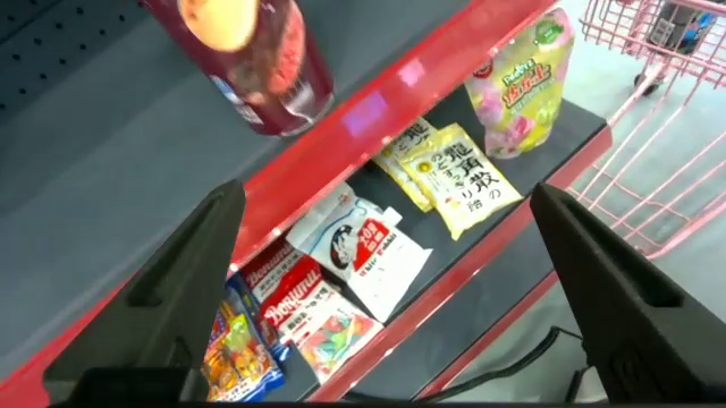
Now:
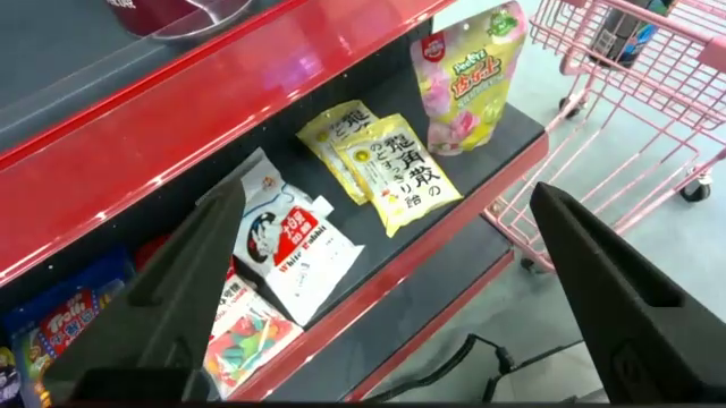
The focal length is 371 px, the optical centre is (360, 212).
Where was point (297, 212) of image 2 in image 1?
[371, 223]
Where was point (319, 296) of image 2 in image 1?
[395, 296]
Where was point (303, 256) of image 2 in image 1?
[378, 261]
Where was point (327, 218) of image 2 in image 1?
[397, 226]
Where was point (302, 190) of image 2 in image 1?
[373, 203]
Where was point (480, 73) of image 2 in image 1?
[530, 80]
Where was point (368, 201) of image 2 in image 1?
[432, 208]
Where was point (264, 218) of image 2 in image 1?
[343, 230]
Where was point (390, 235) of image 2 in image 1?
[455, 238]
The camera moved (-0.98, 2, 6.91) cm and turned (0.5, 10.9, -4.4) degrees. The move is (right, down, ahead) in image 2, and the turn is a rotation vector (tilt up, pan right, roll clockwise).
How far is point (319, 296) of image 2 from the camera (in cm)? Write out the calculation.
Match in image 1: (395, 296)
Lens distortion: small
With the camera's turn undone = (395, 296) rotated by (-0.5, -10.9, 4.4) degrees = (318, 299)
Shift in y = 299 - 296 = 3 px, too small to triangulate
Depth ≈ 51.5 cm
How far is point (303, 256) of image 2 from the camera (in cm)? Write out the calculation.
Match in image 1: (378, 261)
Lens distortion: small
With the camera's turn undone = (378, 261) rotated by (-0.5, -10.9, 4.4) degrees = (303, 263)
Shift in y = 263 - 256 = 7 px, too small to triangulate
Depth ≈ 51.8 cm
